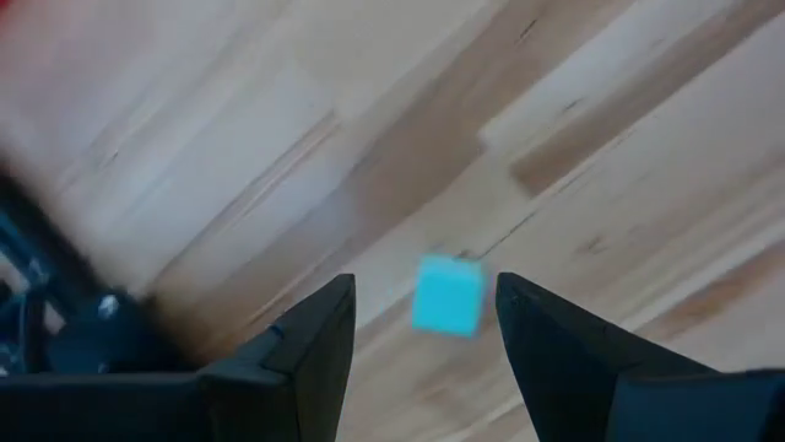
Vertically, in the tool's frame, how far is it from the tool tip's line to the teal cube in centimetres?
Down: 3.7 cm
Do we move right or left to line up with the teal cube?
Right
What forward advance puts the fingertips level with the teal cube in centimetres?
About 6.4 cm
